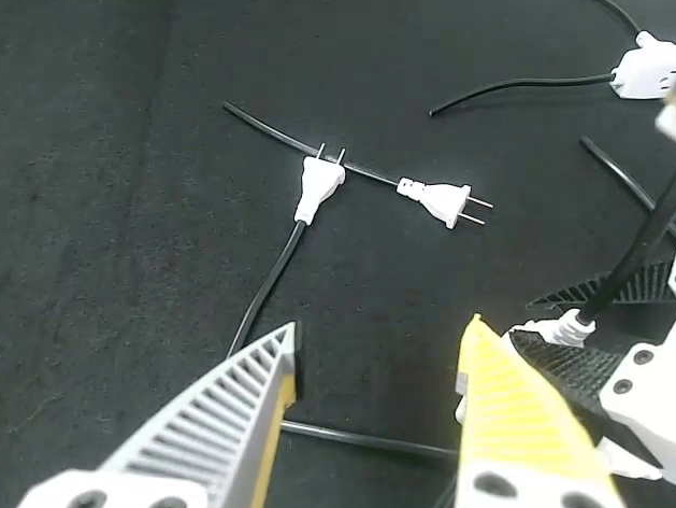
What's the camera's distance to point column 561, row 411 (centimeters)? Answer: 9.3
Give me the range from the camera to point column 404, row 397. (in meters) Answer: 0.220
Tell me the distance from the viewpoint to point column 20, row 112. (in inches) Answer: 11.7
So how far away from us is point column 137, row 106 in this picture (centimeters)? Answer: 30.6
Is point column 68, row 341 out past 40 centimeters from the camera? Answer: No.
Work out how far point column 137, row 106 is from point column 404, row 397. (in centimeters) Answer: 23.8
